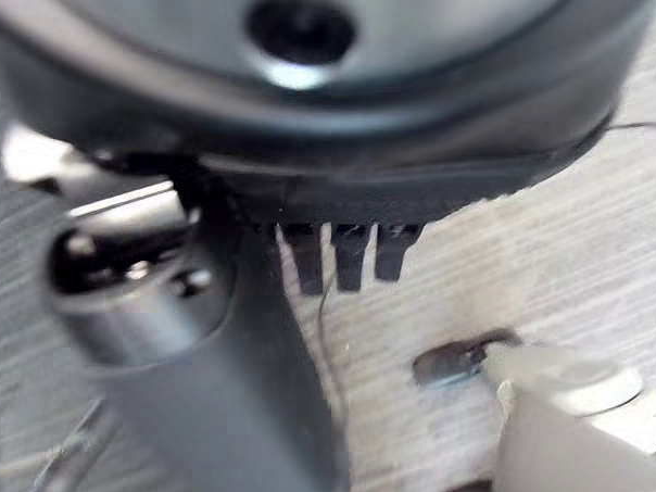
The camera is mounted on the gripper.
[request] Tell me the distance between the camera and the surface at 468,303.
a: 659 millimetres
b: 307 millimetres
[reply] a
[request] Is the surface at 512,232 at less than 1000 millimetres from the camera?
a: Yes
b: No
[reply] a
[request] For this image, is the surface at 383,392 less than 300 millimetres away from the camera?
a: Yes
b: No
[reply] b
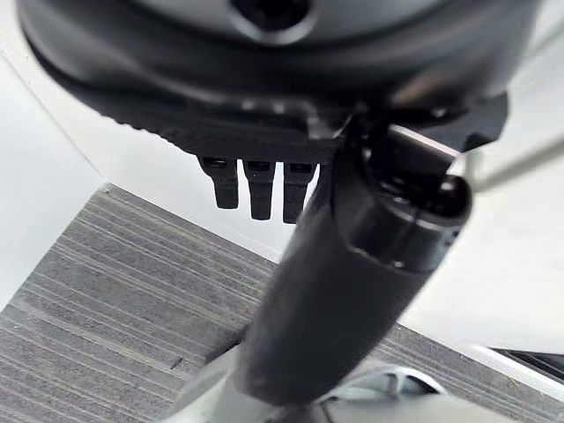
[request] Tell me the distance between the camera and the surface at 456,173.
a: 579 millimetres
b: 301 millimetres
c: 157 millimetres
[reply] c
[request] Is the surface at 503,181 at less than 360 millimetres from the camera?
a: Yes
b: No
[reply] a
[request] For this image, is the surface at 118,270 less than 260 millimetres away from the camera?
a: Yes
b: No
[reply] b
